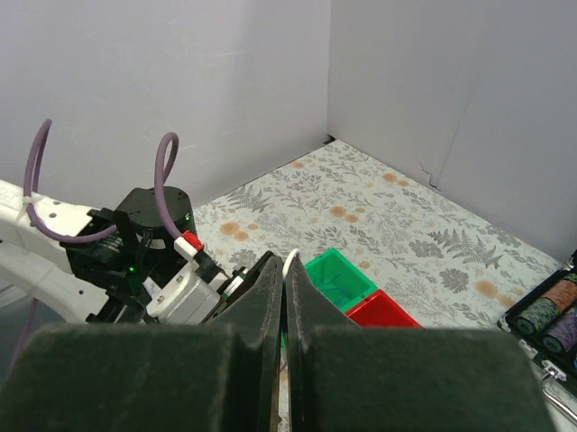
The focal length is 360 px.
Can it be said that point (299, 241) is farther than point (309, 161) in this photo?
No

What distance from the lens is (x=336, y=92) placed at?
103.5cm

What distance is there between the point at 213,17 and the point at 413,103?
1.632ft

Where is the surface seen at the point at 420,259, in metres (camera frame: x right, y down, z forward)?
(0.279, 0.084, 0.749)

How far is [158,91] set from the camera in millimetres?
736

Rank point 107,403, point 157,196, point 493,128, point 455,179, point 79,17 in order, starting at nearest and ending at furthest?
point 107,403 → point 157,196 → point 79,17 → point 493,128 → point 455,179

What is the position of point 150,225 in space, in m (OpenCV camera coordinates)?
(-0.125, 0.005, 0.318)

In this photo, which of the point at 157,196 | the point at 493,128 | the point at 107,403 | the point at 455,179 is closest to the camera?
the point at 107,403

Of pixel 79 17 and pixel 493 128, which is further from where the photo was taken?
pixel 493 128

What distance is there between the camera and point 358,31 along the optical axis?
0.88 meters

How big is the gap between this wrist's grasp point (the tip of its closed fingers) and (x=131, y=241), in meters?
0.25

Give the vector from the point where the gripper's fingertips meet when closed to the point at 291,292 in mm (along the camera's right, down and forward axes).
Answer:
(2, 2, -47)

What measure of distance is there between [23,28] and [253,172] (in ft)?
1.97

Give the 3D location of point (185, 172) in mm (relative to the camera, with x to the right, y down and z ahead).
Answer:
(-259, -120, 886)

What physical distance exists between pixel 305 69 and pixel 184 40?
14.02 inches

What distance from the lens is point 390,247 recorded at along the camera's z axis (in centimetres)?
78.0

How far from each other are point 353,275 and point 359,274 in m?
0.01

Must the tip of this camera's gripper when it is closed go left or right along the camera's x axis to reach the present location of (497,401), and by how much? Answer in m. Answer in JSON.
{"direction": "right", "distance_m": 0.019}

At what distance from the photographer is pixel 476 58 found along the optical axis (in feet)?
2.31

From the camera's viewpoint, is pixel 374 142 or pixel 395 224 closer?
pixel 395 224

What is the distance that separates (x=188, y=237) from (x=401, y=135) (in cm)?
75.7

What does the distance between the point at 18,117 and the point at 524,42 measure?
904mm

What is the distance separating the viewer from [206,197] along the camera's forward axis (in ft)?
3.19

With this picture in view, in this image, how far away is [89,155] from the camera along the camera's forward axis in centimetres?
71.6

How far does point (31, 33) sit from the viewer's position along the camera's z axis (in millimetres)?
560

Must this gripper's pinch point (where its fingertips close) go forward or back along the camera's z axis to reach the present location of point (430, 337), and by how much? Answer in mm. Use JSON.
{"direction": "back", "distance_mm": 116}

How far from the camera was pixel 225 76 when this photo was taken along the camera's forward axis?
81.9cm
